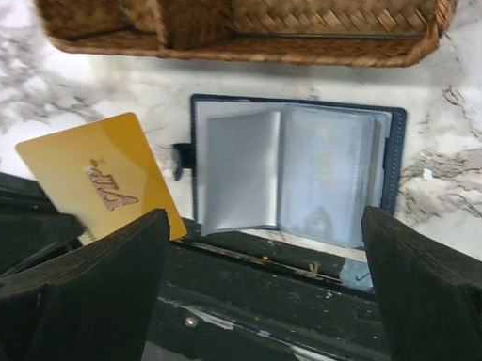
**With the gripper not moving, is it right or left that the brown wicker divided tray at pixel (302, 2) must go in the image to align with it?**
left

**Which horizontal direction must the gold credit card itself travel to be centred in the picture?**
right

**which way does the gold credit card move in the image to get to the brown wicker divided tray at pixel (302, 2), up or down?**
up

